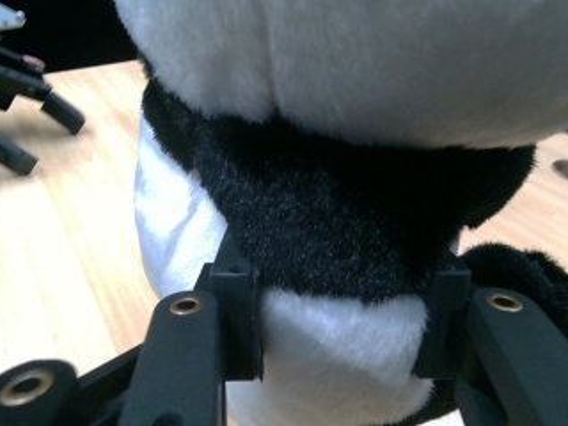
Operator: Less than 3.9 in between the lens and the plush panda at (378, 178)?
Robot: yes
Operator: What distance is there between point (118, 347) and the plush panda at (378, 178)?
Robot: 7.8 in
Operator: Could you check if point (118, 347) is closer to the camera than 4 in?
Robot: no
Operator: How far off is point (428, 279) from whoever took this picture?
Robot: 3.0 in
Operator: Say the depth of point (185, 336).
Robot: 2.5 in
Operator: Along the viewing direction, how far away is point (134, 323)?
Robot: 8.9 in
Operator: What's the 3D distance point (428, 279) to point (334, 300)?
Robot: 0.8 in
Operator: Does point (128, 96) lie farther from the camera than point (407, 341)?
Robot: yes
